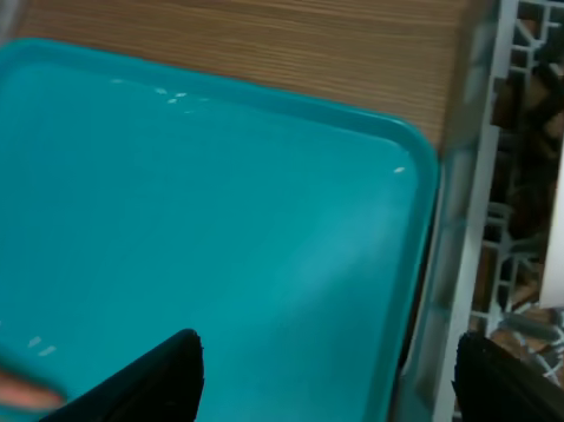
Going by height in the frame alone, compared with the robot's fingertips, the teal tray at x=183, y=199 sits higher.
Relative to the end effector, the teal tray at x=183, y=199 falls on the left.
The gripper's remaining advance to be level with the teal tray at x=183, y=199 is 8.7 inches.
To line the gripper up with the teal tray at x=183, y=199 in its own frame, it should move 4.8 inches left and 2.1 inches down.
